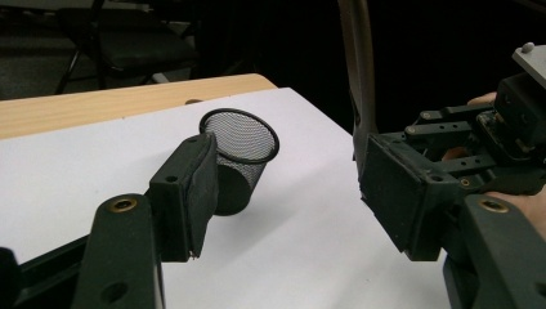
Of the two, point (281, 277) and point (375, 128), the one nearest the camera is point (375, 128).
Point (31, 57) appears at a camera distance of 1.425 m.
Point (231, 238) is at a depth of 0.320 m.
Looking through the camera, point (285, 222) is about 0.367 m away.
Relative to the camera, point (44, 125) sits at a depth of 0.365 m.
